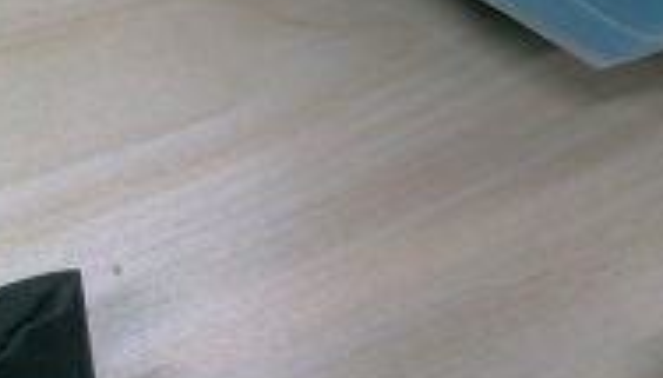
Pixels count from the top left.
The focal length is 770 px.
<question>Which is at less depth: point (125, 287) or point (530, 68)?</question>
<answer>Point (125, 287)</answer>
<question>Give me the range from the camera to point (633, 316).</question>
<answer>Approximately 0.131 metres</answer>
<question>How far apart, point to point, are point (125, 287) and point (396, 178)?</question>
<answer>Approximately 0.053 metres</answer>
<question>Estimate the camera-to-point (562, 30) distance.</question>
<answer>Approximately 0.140 metres</answer>
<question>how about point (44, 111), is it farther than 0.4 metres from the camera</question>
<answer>No</answer>
